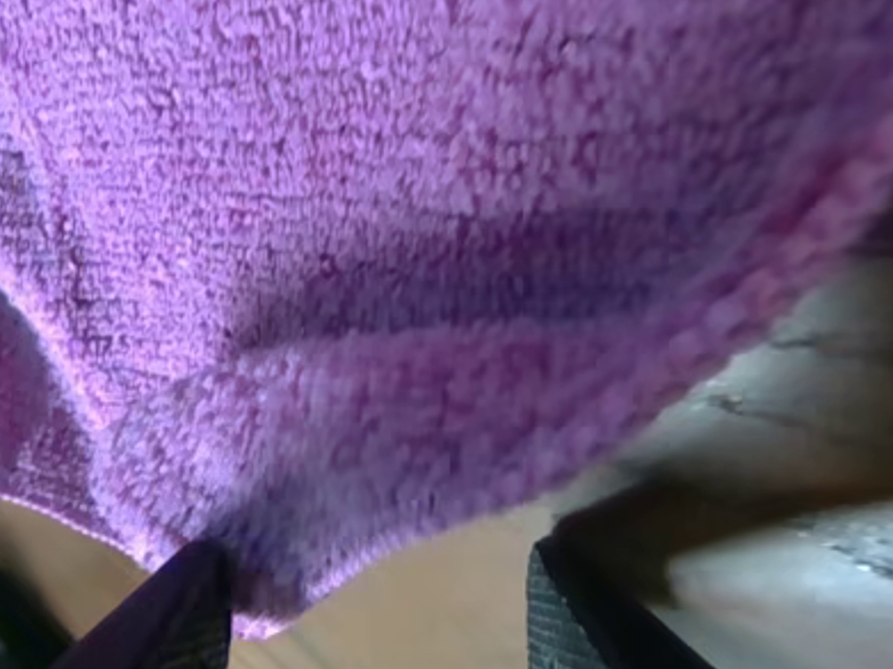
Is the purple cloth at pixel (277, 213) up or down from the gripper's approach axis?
Up.
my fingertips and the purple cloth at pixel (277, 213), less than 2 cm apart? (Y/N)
N.
